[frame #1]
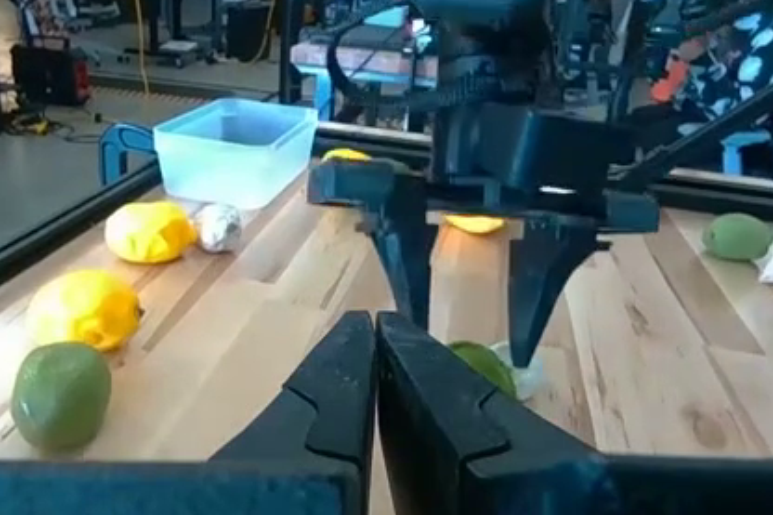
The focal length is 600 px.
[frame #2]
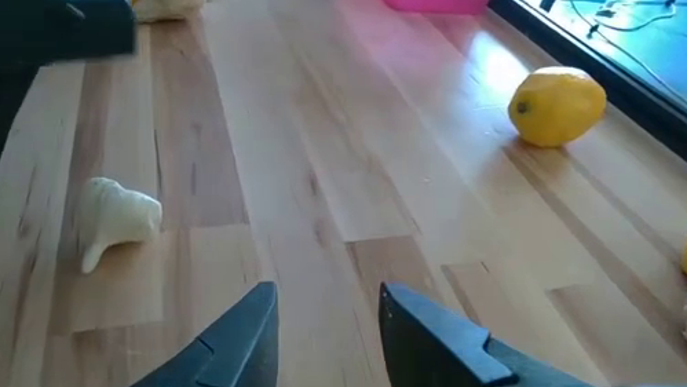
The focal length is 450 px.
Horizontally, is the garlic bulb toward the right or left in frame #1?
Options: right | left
left
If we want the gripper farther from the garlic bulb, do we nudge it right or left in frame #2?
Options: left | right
right
